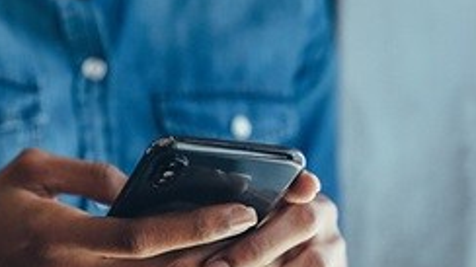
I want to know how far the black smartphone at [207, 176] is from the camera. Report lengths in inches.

33.1

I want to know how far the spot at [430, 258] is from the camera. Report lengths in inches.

45.6

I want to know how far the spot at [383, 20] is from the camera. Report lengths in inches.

45.4

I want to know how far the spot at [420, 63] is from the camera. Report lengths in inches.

45.4

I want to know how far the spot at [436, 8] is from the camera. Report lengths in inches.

45.3

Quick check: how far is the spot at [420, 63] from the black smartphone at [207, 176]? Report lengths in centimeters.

36.8

